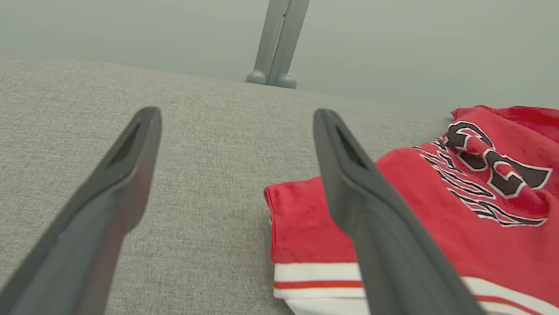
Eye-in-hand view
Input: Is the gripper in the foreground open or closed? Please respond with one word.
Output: Open
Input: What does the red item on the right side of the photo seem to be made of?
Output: It seems to be made of fabric.
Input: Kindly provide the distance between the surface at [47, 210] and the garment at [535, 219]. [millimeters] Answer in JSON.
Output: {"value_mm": 320}
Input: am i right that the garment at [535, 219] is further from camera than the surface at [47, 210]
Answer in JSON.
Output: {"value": true}
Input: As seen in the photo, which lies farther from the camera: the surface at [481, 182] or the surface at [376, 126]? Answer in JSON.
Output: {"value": "surface at [376, 126]"}
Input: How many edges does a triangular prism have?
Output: A triangular prism has nine edges.
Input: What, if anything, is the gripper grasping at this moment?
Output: The gripper does not appear to be grasping anything.
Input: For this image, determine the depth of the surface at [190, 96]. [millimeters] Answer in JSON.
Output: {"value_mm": 361}
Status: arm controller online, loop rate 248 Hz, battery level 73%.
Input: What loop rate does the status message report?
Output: The reported loop rate is 248 Hz.
